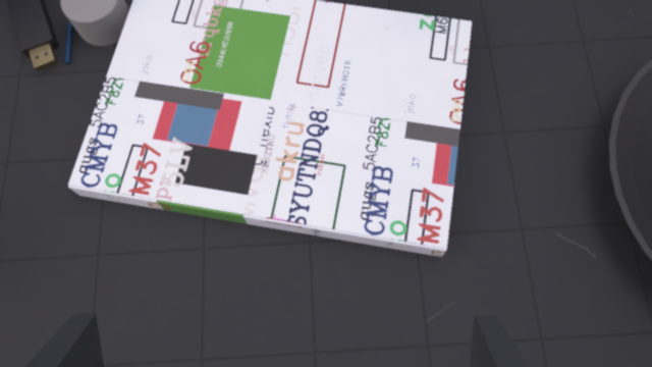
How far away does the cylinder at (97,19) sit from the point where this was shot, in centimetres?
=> 30 centimetres.
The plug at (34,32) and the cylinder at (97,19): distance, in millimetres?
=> 44 millimetres.
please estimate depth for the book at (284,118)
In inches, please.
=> 11 inches.
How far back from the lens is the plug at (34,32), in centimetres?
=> 32 centimetres.
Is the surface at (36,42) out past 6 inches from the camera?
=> Yes.
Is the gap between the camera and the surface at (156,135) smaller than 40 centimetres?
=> Yes.
